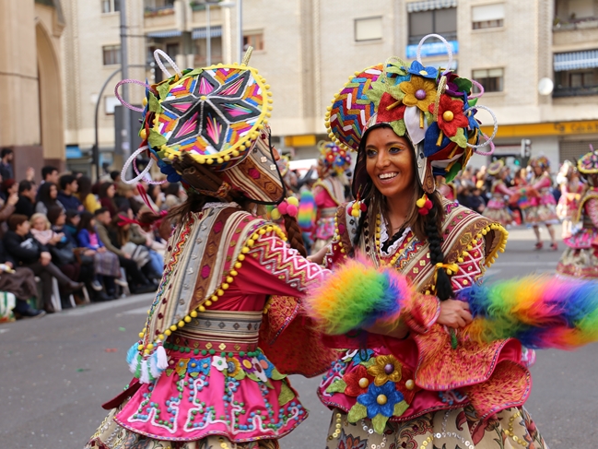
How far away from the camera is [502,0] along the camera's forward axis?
35.6 metres

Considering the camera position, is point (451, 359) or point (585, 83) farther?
point (585, 83)

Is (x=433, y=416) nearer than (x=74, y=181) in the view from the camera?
Yes

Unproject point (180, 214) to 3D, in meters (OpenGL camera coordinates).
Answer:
(-0.48, 0.04, -3.39)

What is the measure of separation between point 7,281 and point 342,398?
7.79 meters

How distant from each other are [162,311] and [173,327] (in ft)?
0.34

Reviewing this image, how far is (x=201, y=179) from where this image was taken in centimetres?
317

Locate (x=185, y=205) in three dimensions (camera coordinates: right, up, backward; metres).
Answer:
(-0.46, 0.08, -3.38)

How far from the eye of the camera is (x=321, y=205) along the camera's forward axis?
12332 millimetres

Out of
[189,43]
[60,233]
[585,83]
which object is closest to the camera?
[60,233]

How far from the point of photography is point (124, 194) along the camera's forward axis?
44.8 ft

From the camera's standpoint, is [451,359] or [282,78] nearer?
[451,359]

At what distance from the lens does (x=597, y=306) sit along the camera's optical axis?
296 centimetres

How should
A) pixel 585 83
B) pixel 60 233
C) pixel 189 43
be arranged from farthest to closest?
pixel 189 43
pixel 585 83
pixel 60 233

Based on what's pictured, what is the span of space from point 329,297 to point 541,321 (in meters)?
0.79

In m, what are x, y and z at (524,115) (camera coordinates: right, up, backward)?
(9.78, 4.71, -36.16)

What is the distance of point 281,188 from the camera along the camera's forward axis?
3.28 metres

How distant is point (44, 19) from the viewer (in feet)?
60.7

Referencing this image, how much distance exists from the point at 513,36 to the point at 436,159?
113ft

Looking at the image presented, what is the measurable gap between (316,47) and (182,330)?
3752 centimetres

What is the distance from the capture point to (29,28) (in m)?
16.0

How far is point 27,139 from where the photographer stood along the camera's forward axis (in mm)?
16132

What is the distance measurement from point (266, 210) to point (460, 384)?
41.8 inches
